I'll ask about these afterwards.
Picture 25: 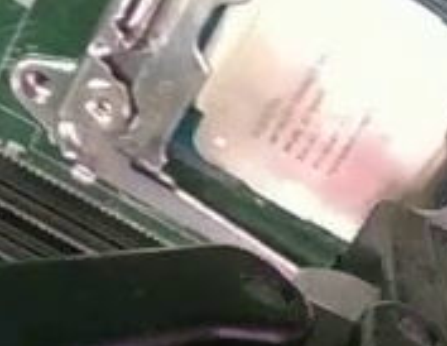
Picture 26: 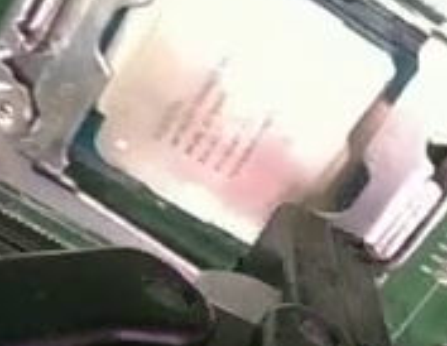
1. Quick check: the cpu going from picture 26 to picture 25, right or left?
Right
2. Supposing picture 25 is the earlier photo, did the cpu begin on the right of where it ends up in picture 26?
Yes
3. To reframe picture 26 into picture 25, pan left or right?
Left
